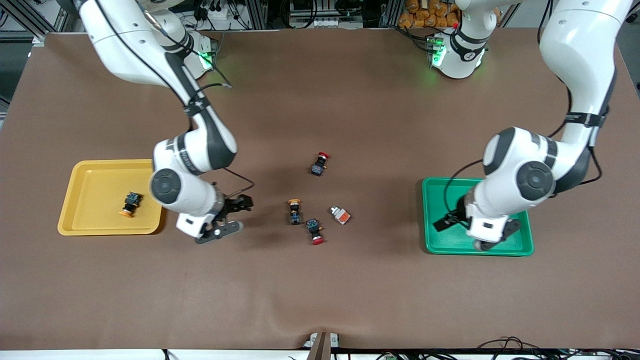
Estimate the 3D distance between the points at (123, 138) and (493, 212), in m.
1.226
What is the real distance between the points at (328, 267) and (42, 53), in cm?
145.1
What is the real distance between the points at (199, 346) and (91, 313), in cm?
35.3
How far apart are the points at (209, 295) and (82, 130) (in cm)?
79.3
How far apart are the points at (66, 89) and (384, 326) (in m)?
1.457
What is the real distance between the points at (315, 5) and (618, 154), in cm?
173.9
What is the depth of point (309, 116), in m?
1.213
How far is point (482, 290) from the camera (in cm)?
99.4
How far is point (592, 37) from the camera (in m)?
0.562
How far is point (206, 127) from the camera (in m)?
0.685
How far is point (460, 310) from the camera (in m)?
0.977
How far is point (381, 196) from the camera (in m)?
1.104
